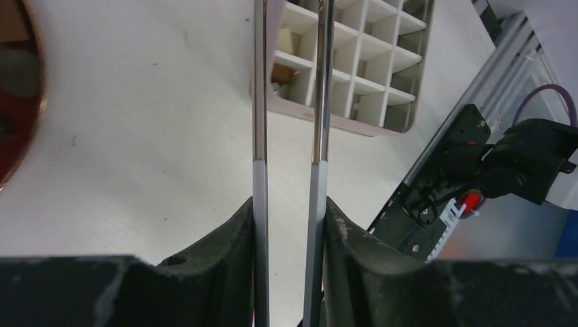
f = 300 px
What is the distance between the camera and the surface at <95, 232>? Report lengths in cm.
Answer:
26.1 centimetres
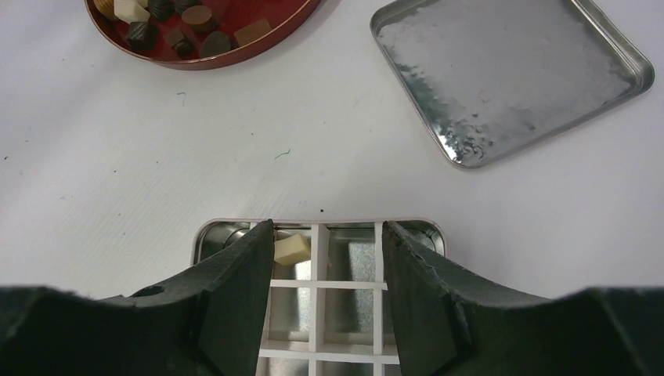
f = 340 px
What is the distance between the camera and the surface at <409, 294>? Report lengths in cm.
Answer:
9.9 centimetres
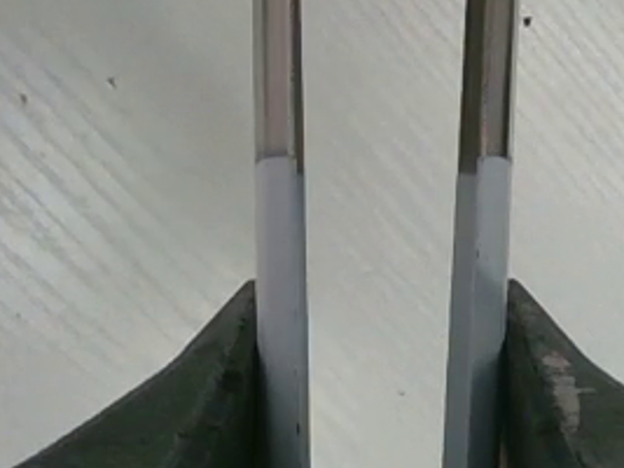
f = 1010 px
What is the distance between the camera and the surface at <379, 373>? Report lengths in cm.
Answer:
27.1 centimetres
